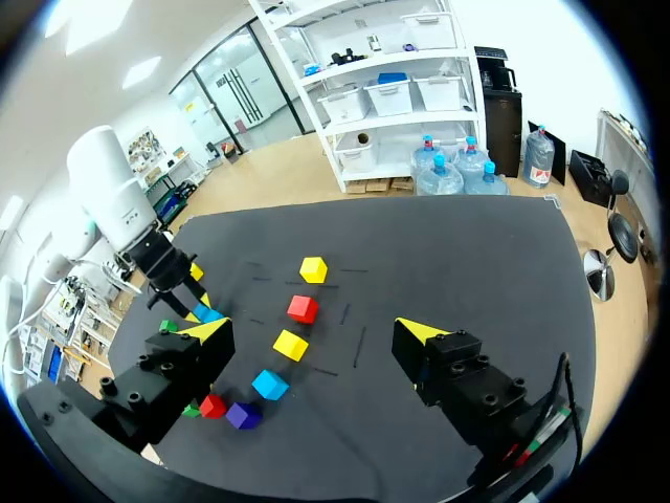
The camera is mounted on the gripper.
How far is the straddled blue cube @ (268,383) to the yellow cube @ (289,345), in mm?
Roughly 60 mm
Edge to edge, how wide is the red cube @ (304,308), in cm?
Roughly 3.9 cm
